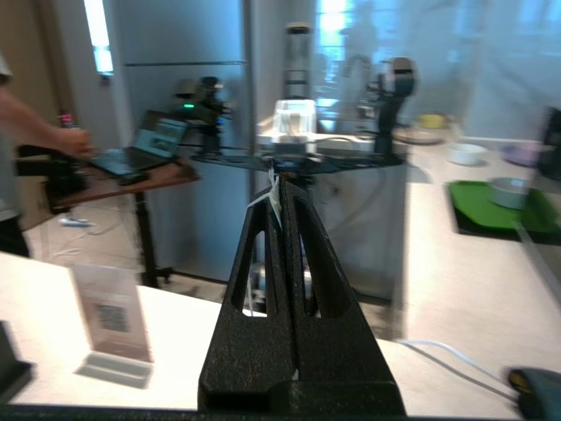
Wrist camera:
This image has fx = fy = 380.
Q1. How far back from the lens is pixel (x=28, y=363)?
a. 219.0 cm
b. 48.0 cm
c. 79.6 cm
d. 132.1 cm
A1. b

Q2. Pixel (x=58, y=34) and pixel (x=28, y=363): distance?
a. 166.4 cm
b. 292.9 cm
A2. b

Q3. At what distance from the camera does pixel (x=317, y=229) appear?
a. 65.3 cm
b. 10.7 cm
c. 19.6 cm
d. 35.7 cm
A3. b

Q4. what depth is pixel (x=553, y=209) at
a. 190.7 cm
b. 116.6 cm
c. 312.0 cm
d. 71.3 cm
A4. d

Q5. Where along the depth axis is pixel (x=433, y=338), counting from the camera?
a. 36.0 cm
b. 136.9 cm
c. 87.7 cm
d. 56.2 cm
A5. d

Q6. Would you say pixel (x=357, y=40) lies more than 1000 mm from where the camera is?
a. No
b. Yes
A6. b

